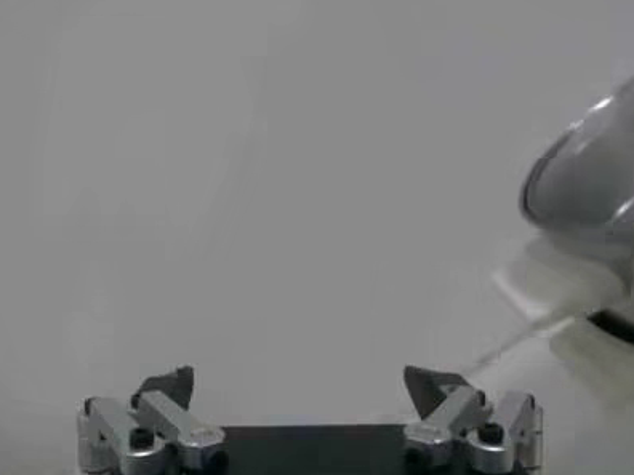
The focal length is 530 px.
What's the distance from my viewpoint to pixel (175, 301), in mm? Leave out the unit. 616
Please report the distance between the lens and the covered steamer near (620, 170). Measure in mm. Leave out the unit. 390
What's the depth to pixel (212, 299), in mm? Leave out the unit. 617
In this photo, does pixel (449, 2) lie less than 1200 mm from the point the shot was taken from? True or false? true
How much distance separates the camera from pixel (239, 373), in mm? Leave out the unit. 632
